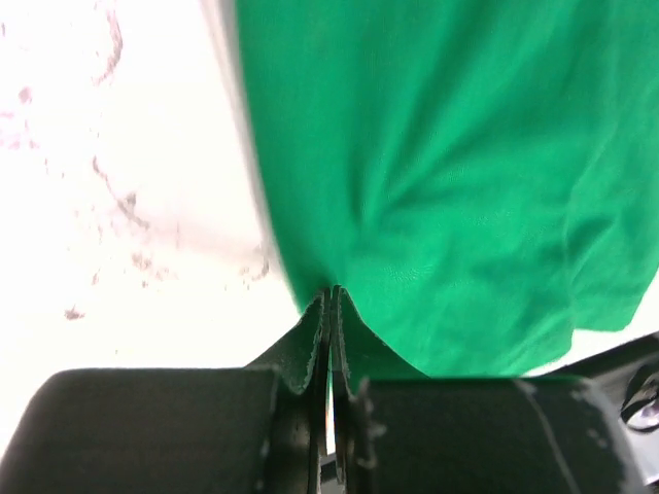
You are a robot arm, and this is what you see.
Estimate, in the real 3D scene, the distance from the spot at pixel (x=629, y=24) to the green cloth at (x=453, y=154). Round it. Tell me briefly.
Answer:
The distance is about 7 cm.
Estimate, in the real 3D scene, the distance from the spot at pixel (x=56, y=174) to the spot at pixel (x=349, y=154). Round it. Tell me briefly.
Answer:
The distance is about 8 cm.
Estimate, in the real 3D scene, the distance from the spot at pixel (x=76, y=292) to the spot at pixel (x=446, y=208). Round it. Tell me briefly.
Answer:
The distance is about 13 cm.
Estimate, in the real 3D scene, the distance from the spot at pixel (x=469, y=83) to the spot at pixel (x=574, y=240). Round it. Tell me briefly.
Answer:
The distance is about 11 cm.
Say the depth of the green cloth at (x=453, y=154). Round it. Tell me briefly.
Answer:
Close to 14 cm.
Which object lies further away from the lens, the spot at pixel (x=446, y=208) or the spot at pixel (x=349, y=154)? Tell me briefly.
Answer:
The spot at pixel (x=446, y=208) is deeper.
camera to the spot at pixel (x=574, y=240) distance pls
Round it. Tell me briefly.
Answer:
I'd estimate 19 cm.
